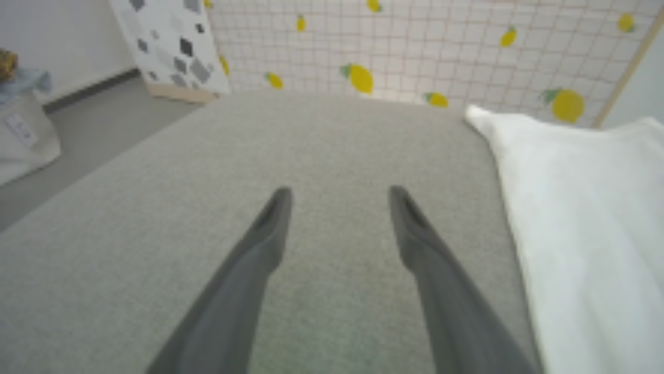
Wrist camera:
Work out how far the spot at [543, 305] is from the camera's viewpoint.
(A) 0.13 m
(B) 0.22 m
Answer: A
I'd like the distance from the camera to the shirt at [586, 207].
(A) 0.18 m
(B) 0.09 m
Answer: A
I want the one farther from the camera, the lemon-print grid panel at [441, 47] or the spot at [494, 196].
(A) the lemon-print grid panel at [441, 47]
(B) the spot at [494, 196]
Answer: A
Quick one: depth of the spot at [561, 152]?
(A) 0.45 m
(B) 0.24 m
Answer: B
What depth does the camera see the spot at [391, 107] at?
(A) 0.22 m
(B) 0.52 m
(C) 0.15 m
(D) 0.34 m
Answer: D
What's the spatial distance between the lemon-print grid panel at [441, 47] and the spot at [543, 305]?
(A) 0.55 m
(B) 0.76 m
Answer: B
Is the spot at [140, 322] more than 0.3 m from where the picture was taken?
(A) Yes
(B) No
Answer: B
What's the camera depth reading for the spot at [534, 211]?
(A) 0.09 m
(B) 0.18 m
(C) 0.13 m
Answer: B
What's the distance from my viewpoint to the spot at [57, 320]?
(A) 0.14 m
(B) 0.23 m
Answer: A
